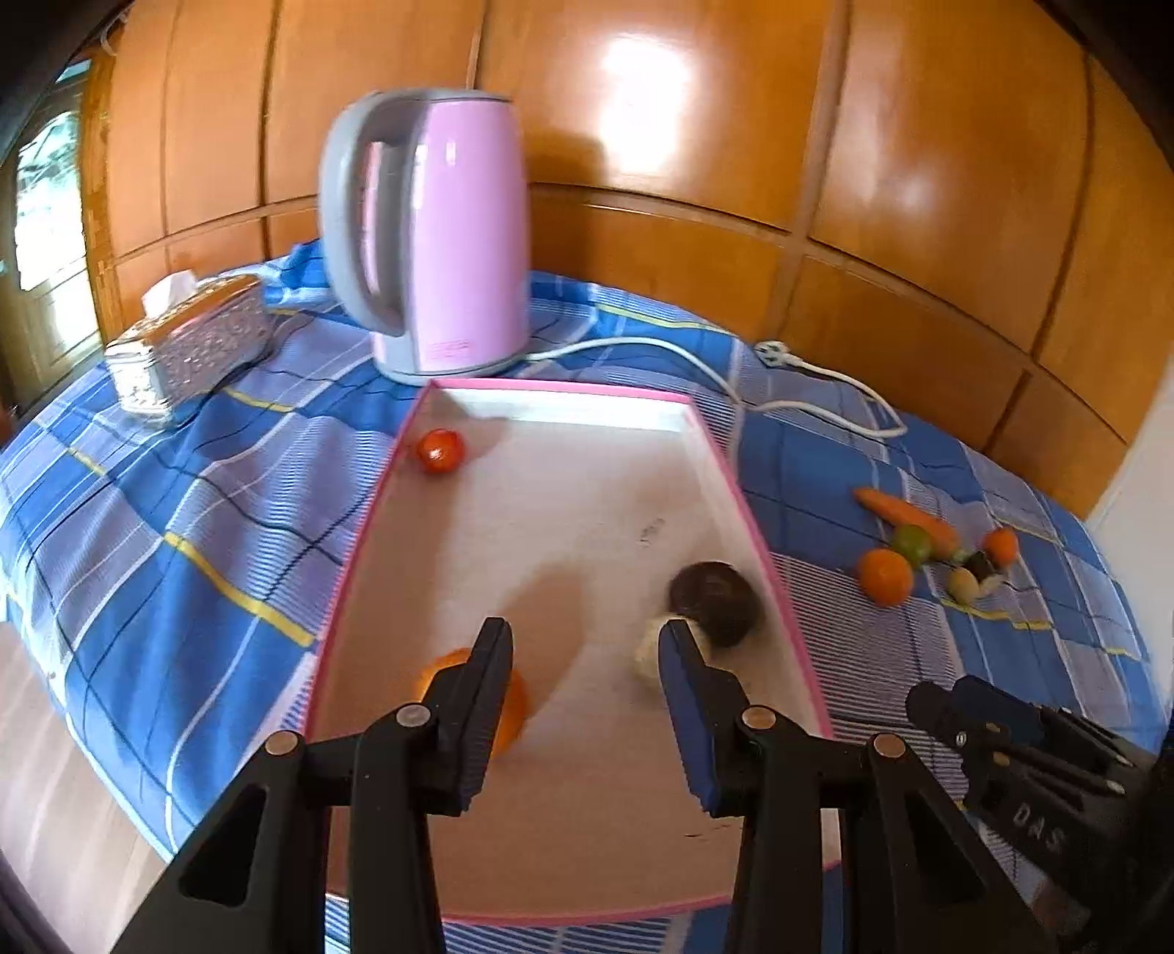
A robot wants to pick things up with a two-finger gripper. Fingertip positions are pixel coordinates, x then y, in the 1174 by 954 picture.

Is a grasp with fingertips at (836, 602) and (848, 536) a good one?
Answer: No

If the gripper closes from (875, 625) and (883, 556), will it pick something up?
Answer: Yes

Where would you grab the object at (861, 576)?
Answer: [[843, 562], [911, 612]]

